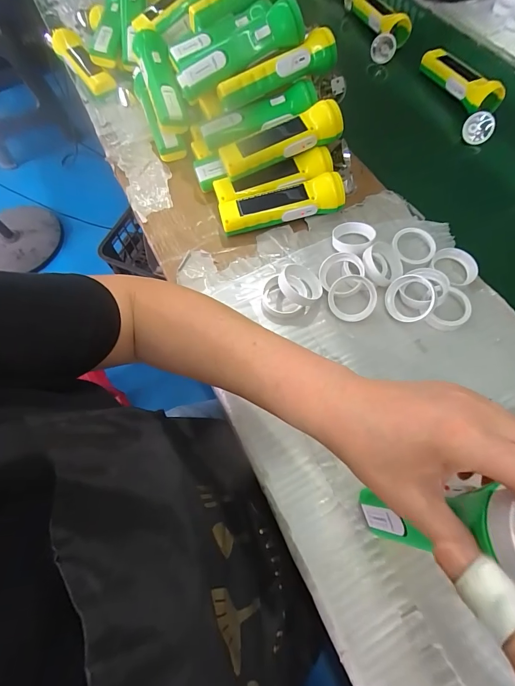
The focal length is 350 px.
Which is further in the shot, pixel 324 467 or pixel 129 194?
pixel 129 194

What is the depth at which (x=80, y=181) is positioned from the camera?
1.605m

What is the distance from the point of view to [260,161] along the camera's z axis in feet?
1.421

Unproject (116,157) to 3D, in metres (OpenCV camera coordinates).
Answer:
(-0.214, -0.285, 0.509)

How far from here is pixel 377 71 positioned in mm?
630

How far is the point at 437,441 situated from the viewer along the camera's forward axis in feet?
0.593

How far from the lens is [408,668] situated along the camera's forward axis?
0.951 ft

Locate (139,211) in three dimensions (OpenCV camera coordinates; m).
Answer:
(-0.165, -0.189, 0.477)

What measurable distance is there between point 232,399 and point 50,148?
1.801m

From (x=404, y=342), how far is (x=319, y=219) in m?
0.200

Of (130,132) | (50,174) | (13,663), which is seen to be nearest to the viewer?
(13,663)

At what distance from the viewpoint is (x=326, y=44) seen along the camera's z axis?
16.13 inches

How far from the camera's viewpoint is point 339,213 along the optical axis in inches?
18.28

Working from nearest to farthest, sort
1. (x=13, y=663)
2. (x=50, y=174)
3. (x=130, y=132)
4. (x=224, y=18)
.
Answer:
1. (x=13, y=663)
2. (x=224, y=18)
3. (x=130, y=132)
4. (x=50, y=174)

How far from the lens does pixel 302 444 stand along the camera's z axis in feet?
1.152

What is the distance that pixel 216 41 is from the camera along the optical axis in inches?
17.63

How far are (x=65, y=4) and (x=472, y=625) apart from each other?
117.8 centimetres

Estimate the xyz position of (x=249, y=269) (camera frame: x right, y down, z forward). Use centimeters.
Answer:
(-0.9, -9.6, 43.6)

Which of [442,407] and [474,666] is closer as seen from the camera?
[442,407]

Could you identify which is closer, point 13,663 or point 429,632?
point 13,663

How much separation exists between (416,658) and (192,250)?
17.78 inches

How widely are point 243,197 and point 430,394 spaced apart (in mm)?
352

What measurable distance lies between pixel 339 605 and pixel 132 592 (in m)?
0.217
